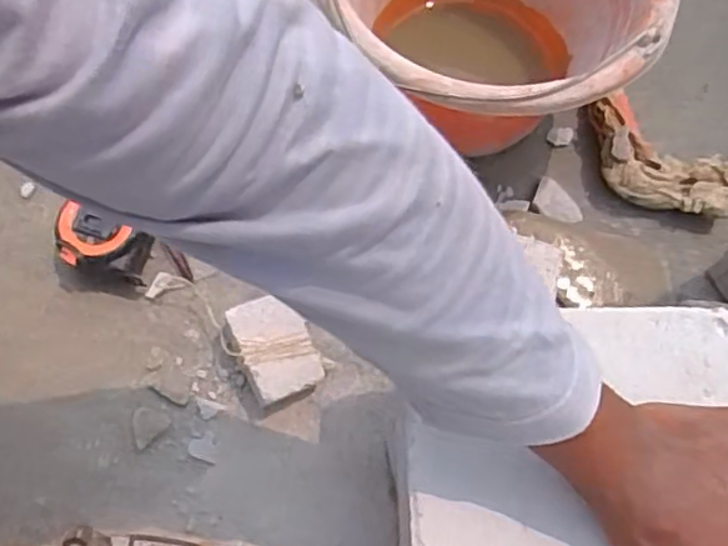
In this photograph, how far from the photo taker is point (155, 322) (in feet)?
1.92

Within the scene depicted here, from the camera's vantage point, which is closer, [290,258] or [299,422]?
[290,258]

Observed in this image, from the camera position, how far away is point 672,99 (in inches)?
27.02

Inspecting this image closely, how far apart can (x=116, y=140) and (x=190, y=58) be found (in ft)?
0.09

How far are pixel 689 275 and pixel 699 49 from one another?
236 millimetres

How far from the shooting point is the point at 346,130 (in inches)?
9.30

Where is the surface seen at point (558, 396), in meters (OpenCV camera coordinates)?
(0.082, 0.052, 0.316)

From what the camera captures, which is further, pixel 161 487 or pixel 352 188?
pixel 161 487

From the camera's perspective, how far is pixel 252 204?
0.24m

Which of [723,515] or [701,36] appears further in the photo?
[701,36]

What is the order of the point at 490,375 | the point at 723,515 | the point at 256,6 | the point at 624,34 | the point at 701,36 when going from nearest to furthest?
the point at 256,6 < the point at 490,375 < the point at 723,515 < the point at 624,34 < the point at 701,36

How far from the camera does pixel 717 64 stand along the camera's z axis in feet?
2.29

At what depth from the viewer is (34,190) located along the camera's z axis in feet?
2.04

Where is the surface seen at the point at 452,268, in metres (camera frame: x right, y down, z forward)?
(0.032, -0.002, 0.272)

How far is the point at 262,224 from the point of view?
24.1cm

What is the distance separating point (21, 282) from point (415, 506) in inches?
14.86

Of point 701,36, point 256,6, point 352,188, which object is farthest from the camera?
point 701,36

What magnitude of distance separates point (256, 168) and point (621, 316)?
28.9 centimetres

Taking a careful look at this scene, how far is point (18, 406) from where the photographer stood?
0.56 metres

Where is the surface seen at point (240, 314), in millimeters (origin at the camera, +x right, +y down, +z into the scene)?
(-91, 30, 547)

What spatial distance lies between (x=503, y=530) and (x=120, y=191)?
0.28 m

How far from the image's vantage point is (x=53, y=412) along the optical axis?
557 mm

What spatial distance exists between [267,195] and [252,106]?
0.03 metres
